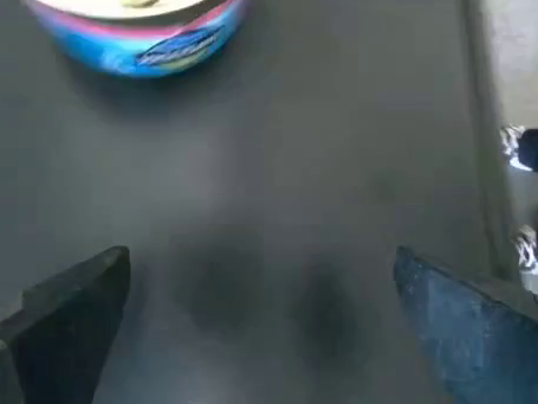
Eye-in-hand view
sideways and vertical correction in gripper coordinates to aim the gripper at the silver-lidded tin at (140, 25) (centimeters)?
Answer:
Left: 3.3 centimeters and up: 6.3 centimeters
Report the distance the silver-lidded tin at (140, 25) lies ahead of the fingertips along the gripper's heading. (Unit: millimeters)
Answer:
Approx. 10 millimeters
